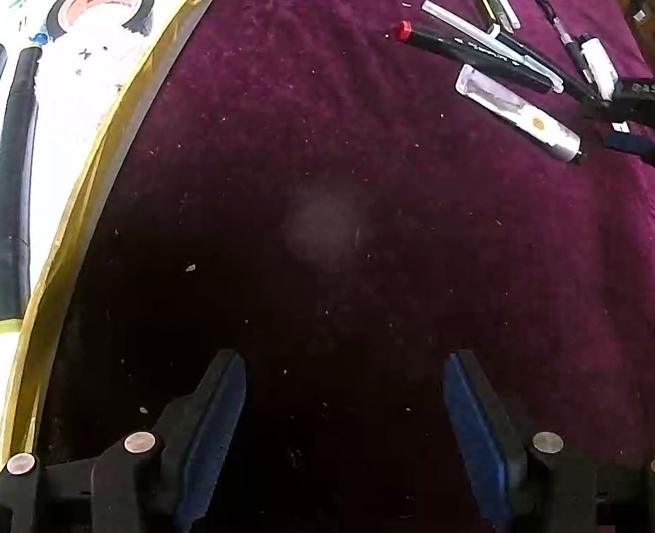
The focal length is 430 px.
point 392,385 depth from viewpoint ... 19 cm.
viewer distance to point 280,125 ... 21 cm.
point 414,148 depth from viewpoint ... 23 cm.
